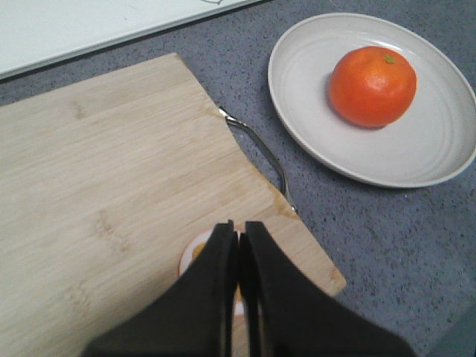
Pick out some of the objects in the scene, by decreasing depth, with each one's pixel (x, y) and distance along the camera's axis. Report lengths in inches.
- white plate: [434, 140], 13.5 in
- white board: [34, 34], 12.6 in
- metal utensil: [230, 120], 12.2 in
- wooden cutting board: [105, 180], 10.0 in

